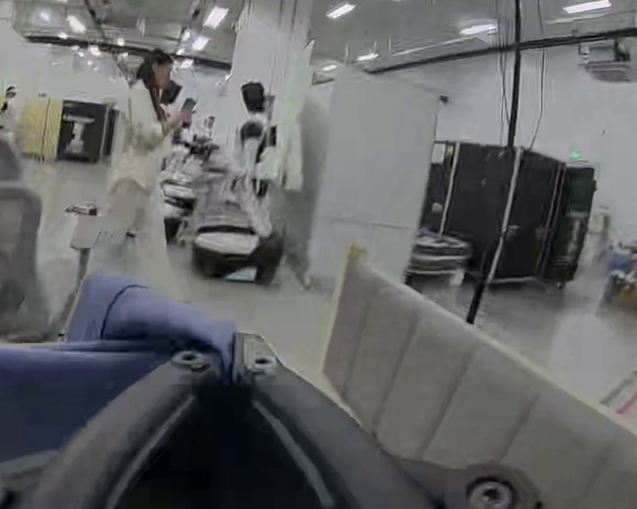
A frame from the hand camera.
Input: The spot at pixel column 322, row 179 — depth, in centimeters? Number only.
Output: 300.4
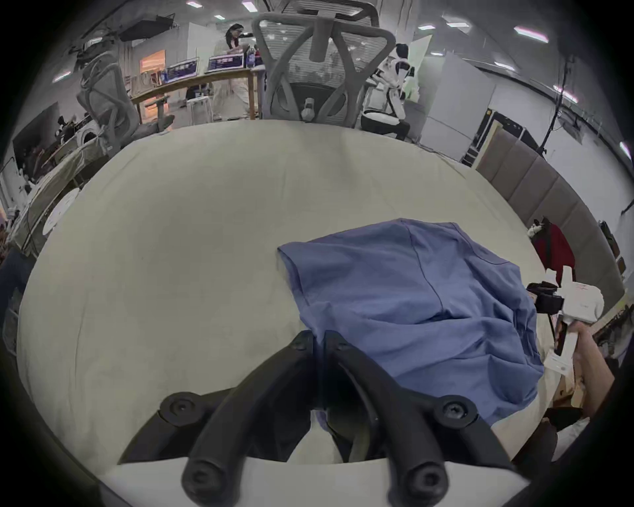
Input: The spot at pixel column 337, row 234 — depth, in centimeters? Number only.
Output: 26.9
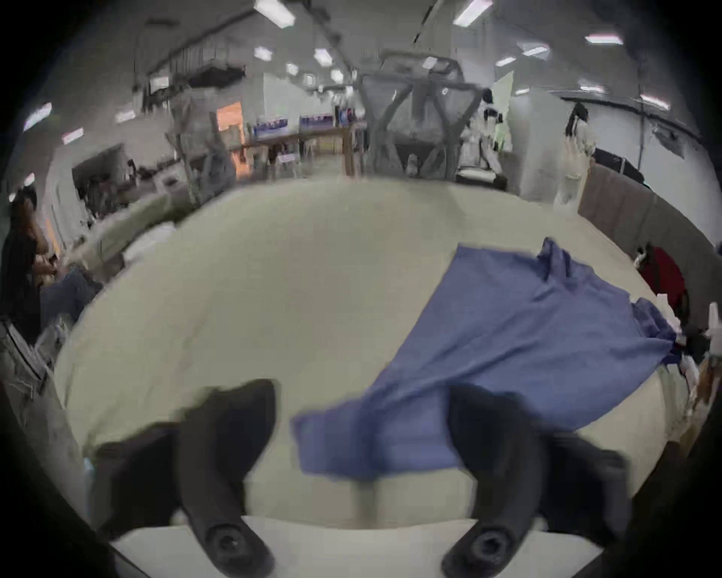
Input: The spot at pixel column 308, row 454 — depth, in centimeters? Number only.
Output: 14.1
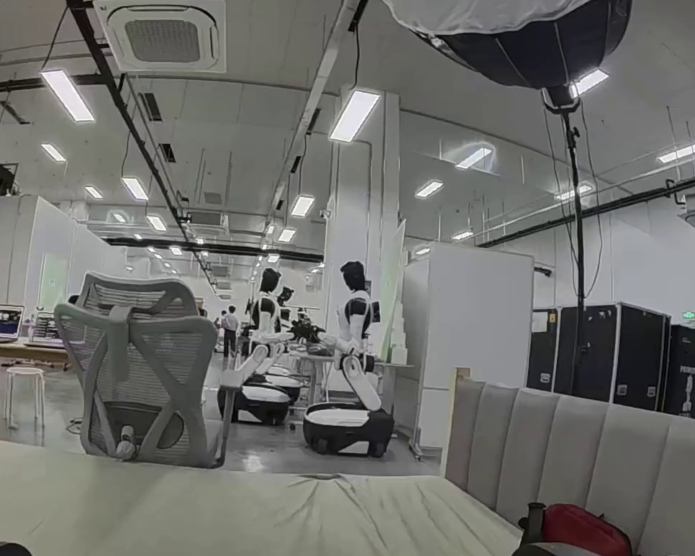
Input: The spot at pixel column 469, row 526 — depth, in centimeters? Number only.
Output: 87.0
